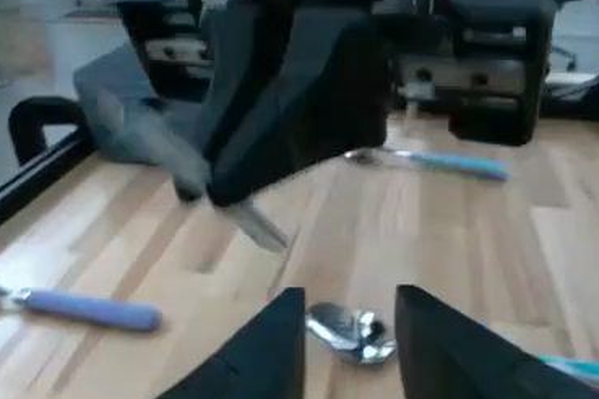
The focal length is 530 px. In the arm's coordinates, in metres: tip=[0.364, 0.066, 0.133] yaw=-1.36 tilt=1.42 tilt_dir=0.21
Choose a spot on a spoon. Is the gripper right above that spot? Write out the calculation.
Spoon: pixel (130, 315)
Going straight down, the gripper lands: below the image
Error right in the image ≈ -0.117 m
Error up in the image ≈ 0.159 m
Image right, in the arm's axes = (cos(yaw), sin(yaw)) = (cos(-1.36), sin(-1.36)) = (0.209, -0.978)
Image up, in the arm's axes = (-sin(yaw), cos(yaw)) = (0.978, 0.209)
Move = error right × image right + error up × image up = -0.117 × (0.209, -0.978) + 0.159 × (0.978, 0.209) = (0.131, 0.148) m
Goal = tip + move = (0.364, 0.066) + (0.131, 0.148) = (0.495, 0.214) m
Length of the move = √(0.131² + 0.148²) = 0.198 m
Lined up (within 0.02 m)? 0.198 ≥ 0.02, so no
